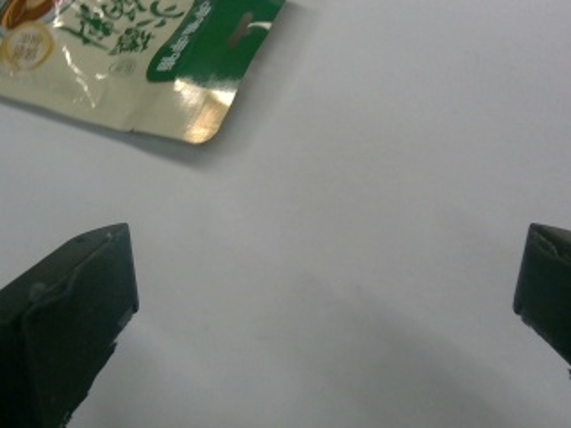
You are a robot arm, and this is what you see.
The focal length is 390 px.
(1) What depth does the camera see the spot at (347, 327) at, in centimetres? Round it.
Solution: 14 cm
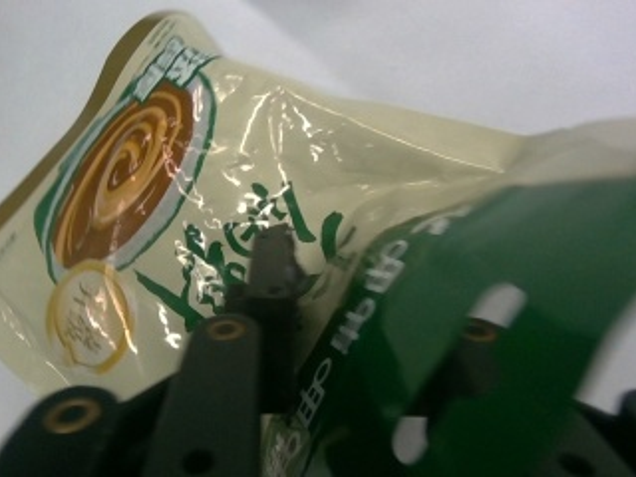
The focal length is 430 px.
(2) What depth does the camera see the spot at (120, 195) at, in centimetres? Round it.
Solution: 11 cm
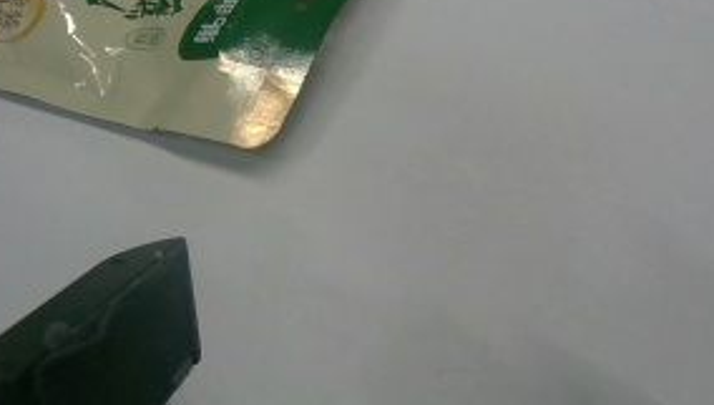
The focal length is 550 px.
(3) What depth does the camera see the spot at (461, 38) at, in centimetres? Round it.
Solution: 19 cm
